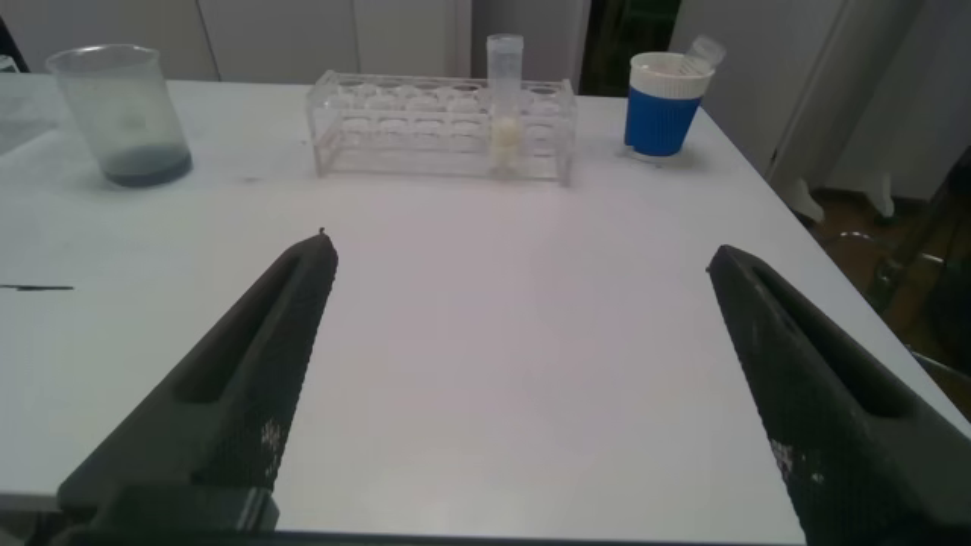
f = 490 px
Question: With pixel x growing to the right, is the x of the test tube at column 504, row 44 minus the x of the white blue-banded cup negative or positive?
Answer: negative

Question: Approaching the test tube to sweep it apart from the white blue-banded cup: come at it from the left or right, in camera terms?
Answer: right

